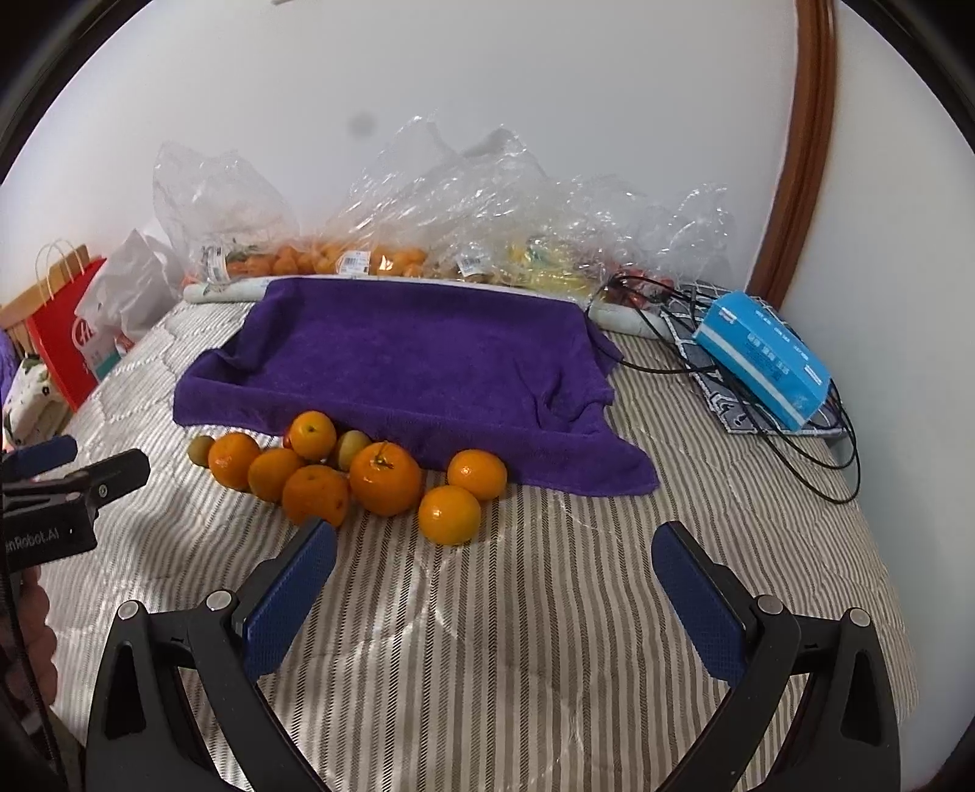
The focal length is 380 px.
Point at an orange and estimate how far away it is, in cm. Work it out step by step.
Position in the image: (448, 510)
Endpoints: (418, 515), (480, 515)
Span in pixels = 480 - 418 = 62 px
True span: about 3.4 cm
Depth = focal length * true span / span in pixels = 380 * 3.4 / 62 = 20.8 cm
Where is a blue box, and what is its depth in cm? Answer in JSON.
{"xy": [743, 334], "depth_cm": 31.0}
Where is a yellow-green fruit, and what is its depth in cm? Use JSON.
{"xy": [201, 443], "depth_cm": 21.4}
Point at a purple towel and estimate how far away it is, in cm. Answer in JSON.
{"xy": [438, 372], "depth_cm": 32.2}
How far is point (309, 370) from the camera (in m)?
0.31
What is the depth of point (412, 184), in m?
0.42
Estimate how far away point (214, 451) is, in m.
0.20
